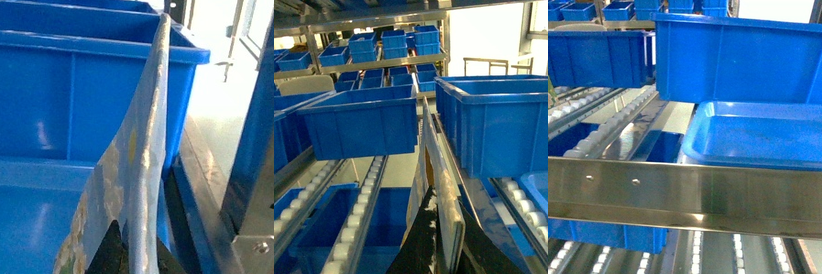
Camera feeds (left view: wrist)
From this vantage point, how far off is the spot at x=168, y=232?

37.1cm

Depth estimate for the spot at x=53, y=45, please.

37.4cm

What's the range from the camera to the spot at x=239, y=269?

30.4cm

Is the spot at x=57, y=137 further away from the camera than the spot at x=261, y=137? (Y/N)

Y

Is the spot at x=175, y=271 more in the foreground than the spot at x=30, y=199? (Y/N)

Y

